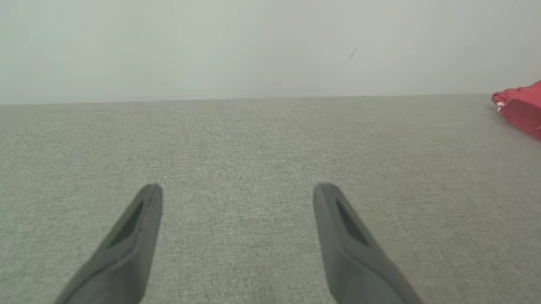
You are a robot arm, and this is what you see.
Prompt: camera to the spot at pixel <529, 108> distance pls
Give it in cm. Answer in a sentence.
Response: It's about 32.9 cm away.

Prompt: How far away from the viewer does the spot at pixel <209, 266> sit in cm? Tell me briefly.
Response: Somewhere near 17.1 cm.

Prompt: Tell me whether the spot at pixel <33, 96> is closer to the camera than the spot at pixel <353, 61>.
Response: Yes.

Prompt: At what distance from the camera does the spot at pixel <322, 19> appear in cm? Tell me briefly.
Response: Somewhere near 52.9 cm.

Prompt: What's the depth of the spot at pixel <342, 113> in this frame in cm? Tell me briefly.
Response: 34.5 cm from the camera.

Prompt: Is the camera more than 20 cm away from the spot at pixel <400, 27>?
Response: Yes.

